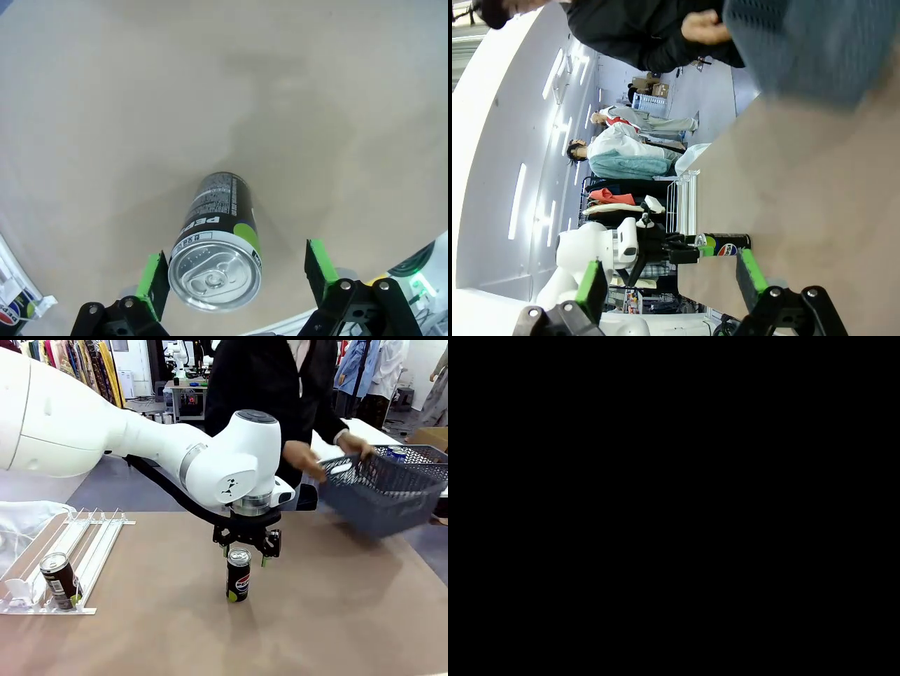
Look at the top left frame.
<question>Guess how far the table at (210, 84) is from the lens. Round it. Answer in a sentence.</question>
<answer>The z-distance from the camera to the table at (210, 84) is 9 in.</answer>
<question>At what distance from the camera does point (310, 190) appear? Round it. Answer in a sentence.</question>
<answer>By my estimate, point (310, 190) is 10 in from the camera.</answer>
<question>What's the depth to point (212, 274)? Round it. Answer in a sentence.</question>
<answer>The z-distance from the camera to point (212, 274) is 5 in.</answer>
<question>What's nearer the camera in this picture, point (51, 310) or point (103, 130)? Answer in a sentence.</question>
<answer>When point (51, 310) and point (103, 130) are compared by distance to the camera, the closer is point (103, 130).</answer>
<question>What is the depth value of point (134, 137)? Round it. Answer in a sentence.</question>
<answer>Looking through the camera, point (134, 137) is about 10 in away.</answer>
